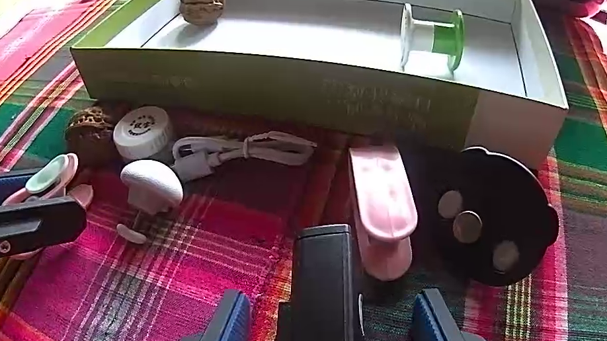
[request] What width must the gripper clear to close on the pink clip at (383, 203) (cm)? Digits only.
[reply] 2
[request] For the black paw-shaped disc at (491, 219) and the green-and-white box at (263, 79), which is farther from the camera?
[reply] green-and-white box
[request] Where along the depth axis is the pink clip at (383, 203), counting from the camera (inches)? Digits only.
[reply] 5
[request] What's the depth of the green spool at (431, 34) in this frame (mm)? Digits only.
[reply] 189
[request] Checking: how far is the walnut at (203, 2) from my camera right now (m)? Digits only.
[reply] 0.23
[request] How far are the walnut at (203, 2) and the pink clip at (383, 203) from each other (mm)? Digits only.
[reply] 194
